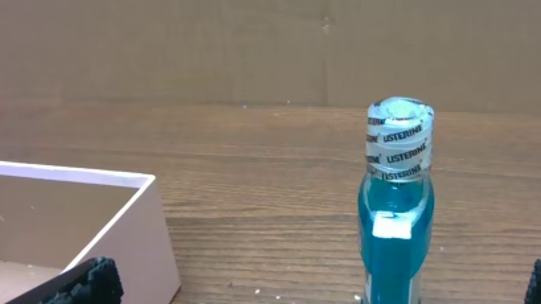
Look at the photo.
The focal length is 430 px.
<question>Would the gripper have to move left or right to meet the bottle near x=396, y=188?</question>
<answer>right</answer>
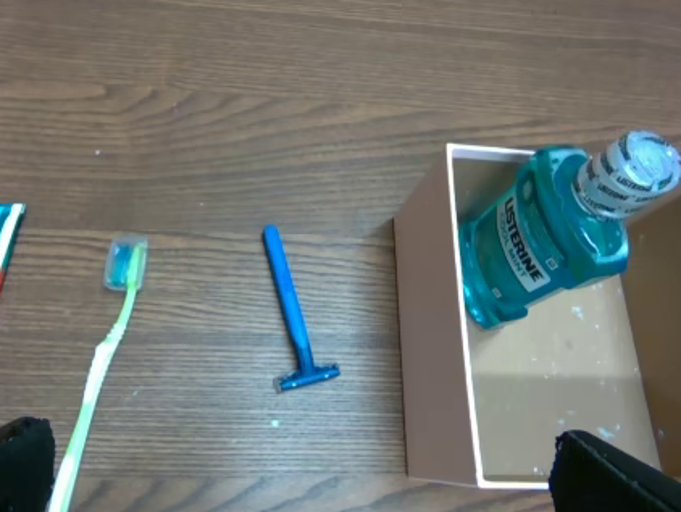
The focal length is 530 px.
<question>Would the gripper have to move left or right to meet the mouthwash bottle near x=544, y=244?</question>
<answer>right</answer>
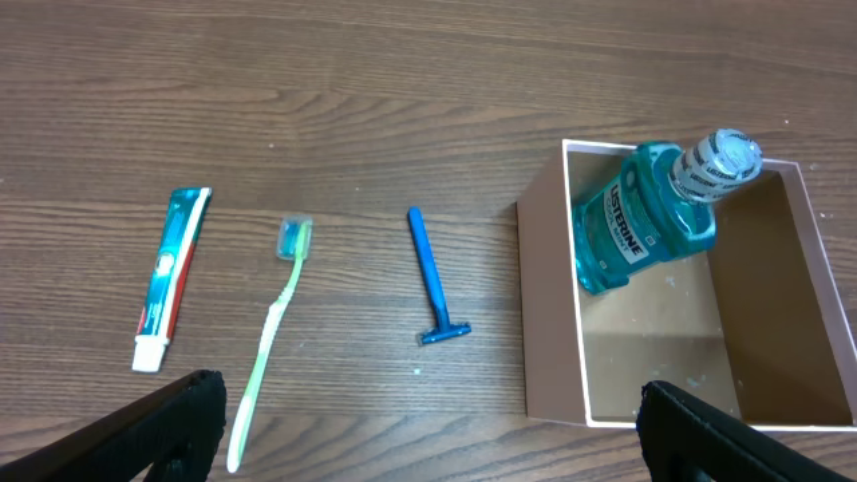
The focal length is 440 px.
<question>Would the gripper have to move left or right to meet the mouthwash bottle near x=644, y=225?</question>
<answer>right</answer>
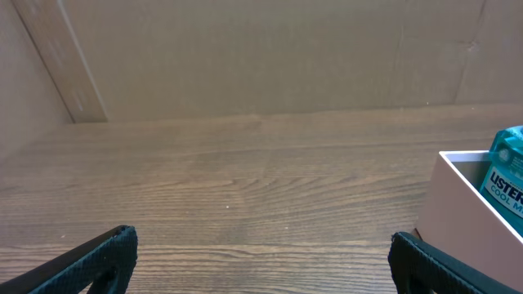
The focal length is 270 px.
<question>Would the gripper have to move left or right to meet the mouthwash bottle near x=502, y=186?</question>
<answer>right</answer>
